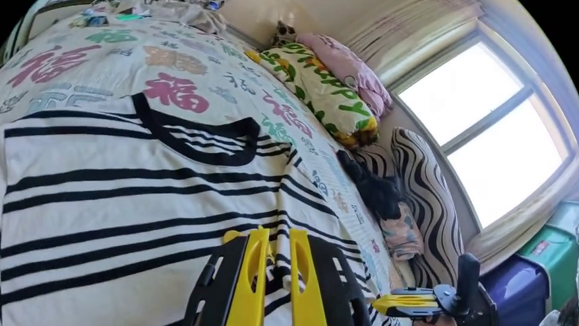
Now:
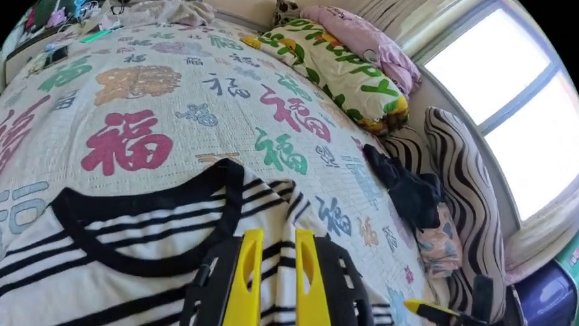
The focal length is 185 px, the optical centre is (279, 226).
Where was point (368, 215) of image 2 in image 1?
[339, 191]
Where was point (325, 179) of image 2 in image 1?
[308, 157]
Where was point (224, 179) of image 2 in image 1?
[246, 130]
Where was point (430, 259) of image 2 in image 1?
[393, 244]
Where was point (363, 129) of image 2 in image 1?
[338, 141]
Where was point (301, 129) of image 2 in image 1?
[291, 124]
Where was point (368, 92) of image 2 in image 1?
[344, 111]
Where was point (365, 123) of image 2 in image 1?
[339, 136]
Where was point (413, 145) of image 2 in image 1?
[380, 158]
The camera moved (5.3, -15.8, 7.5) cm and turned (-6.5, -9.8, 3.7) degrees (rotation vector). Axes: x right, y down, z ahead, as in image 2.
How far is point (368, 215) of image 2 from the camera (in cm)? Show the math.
Same point in image 1: (339, 191)
Lens distortion: too large to triangulate
Depth by eye ≈ 43.1 cm
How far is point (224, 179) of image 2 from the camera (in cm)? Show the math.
Same point in image 1: (246, 130)
Lens distortion: too large to triangulate
Depth by eye ≈ 24.3 cm
